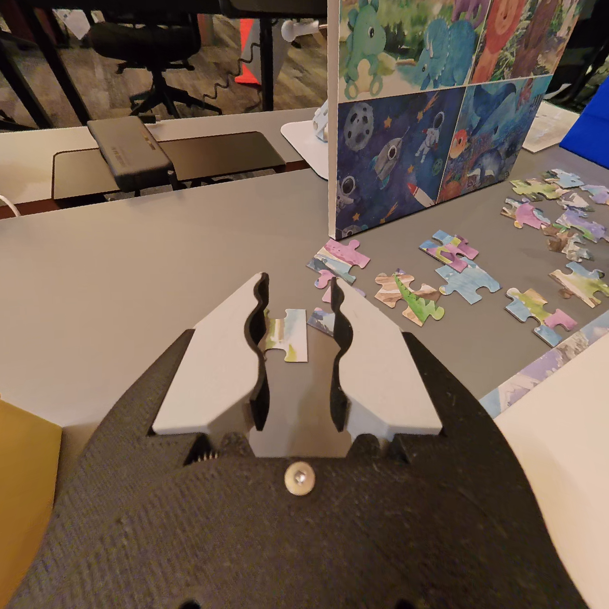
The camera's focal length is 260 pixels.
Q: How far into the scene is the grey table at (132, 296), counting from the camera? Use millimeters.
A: 202 mm
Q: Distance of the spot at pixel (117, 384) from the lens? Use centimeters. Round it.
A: 16 cm
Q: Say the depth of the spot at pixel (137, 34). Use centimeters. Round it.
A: 129 cm
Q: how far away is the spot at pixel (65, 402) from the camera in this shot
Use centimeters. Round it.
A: 16 cm
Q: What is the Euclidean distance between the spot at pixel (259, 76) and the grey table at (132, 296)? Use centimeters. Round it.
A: 238 cm
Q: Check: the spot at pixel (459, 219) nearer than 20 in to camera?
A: yes
